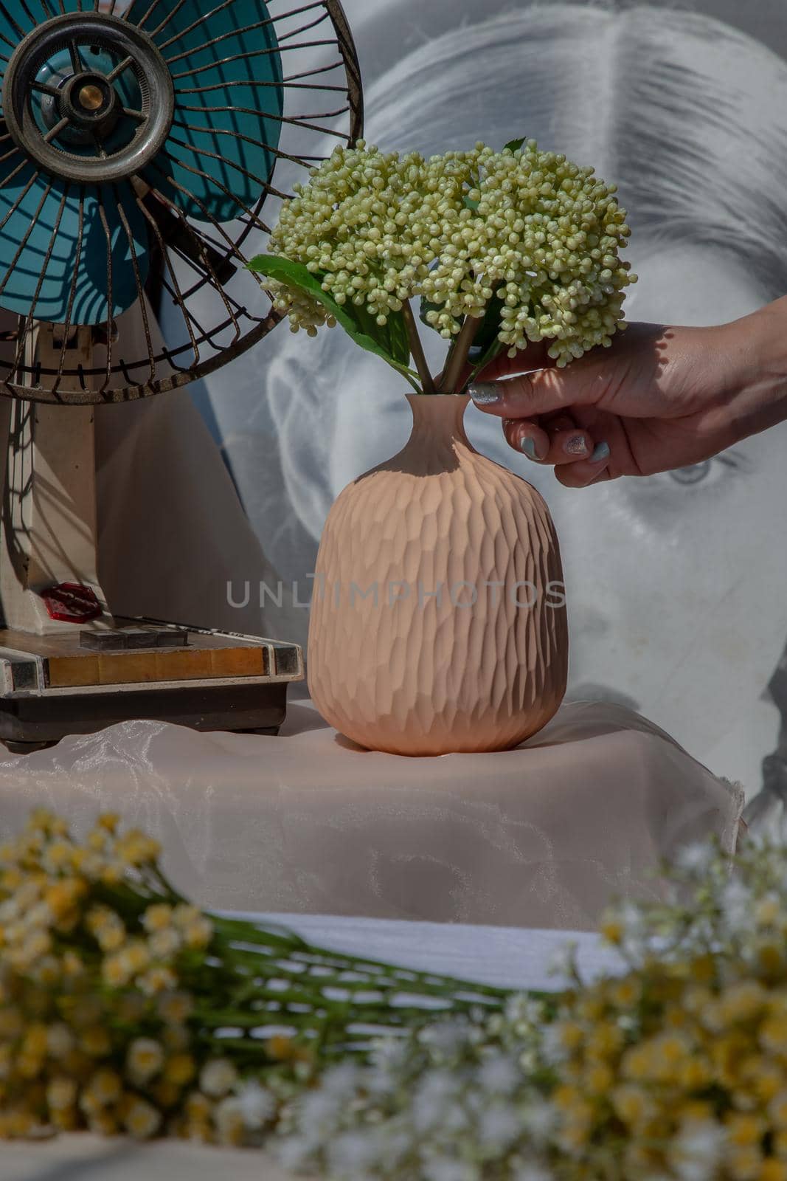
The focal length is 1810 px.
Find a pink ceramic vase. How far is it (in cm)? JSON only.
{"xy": [439, 599], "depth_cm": 102.5}
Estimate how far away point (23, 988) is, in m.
0.592
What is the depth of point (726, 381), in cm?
106.9
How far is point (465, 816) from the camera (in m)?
1.003
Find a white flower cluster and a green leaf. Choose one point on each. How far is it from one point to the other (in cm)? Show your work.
White flower cluster: pixel (462, 242), depth ≈ 98.3 cm
Green leaf: pixel (344, 313), depth ≈ 103.0 cm
Offset in the image plane ≈ 7.2 cm
Depth offset = 103.0 − 98.3 = 4.7 cm
Total distance = √(offset in the image plane² + depth offset²) = √(7.2² + 4.7²) = 8.6 cm
